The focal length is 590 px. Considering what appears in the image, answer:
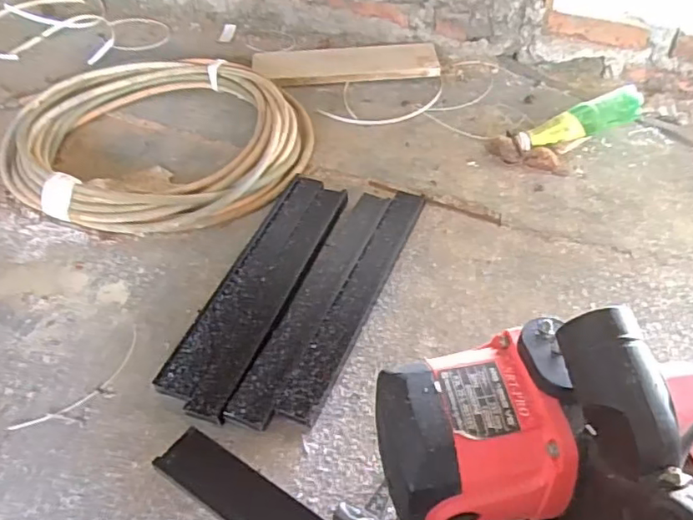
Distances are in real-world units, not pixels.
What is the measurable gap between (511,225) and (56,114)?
2.399 ft

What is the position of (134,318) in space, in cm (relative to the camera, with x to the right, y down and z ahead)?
(-25.9, 7.1, 73.7)

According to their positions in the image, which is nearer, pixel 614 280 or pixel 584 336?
pixel 584 336

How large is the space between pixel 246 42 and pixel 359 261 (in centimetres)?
62.7

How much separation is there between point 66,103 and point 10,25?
0.344m

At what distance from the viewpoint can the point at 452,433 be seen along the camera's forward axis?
1.102 feet

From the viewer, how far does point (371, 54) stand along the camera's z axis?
1.102 metres

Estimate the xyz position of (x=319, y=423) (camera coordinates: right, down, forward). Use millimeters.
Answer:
(-29, 176, 637)

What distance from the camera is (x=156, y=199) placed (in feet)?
2.620

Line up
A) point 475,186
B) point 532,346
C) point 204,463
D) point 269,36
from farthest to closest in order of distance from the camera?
point 269,36 → point 475,186 → point 204,463 → point 532,346

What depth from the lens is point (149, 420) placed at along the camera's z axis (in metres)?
0.641

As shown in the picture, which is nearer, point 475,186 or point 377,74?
point 475,186

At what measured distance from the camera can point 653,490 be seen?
0.873ft

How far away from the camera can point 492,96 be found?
104.7 cm

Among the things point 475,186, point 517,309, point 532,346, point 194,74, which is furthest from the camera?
point 194,74

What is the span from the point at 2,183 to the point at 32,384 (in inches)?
13.96

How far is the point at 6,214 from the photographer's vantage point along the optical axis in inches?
33.47

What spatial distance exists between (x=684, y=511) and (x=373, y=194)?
660 mm

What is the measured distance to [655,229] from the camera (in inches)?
31.86

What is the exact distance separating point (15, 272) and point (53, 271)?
52 mm

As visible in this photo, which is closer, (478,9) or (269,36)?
(478,9)

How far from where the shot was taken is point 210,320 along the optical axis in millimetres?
714

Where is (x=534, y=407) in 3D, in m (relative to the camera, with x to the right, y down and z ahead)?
(0.112, 0.088, 0.342)
